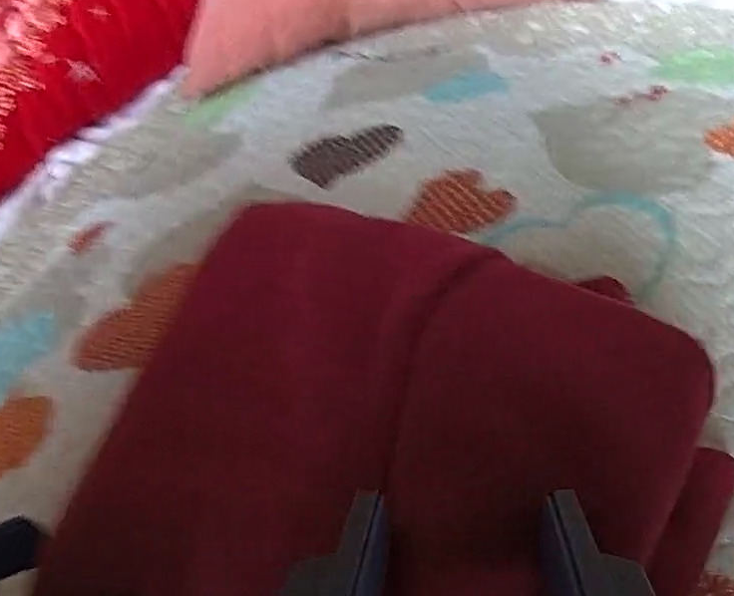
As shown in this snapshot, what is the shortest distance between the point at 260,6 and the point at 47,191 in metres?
0.285

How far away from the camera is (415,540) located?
0.129 metres

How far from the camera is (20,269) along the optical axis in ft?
1.539

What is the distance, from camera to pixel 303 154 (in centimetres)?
43.0

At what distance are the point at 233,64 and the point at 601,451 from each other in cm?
53.6

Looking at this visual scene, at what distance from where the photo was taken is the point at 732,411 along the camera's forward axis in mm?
184

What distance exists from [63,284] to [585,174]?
1.183 ft

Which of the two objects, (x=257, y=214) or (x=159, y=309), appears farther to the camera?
(x=159, y=309)

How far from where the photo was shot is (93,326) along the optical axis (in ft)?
1.167

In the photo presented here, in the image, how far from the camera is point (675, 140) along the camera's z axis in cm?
30.9

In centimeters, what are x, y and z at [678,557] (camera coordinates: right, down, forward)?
(8.3, 7.0, 14.0)

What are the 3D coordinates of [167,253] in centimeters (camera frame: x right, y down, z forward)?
(-13.2, -3.0, 39.0)

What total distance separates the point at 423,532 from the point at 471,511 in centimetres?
1.2

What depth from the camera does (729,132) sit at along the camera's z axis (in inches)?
11.75

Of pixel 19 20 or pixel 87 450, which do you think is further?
pixel 19 20

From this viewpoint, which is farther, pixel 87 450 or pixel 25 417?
pixel 25 417

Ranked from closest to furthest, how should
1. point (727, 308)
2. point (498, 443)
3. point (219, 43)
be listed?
point (498, 443) → point (727, 308) → point (219, 43)

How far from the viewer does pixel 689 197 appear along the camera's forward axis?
272 millimetres

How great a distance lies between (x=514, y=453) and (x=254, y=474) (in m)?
0.073

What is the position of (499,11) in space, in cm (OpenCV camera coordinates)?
(11.7, -27.7, 53.5)

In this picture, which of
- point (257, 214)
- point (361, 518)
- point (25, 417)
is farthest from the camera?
point (25, 417)

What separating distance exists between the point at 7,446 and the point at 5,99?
47.0cm

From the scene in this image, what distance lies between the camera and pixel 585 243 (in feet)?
0.898
